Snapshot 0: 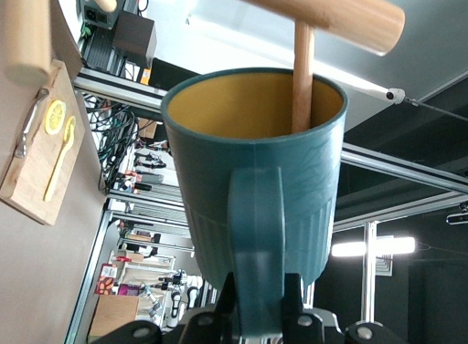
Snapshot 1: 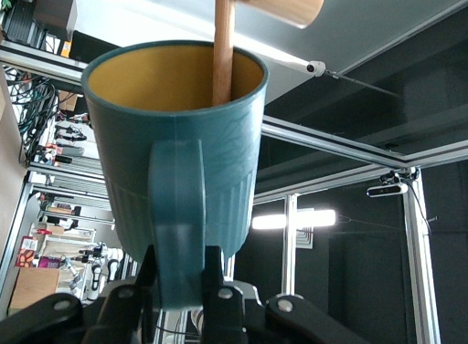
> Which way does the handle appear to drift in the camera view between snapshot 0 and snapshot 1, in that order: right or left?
left
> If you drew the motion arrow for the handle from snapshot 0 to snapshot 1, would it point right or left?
left
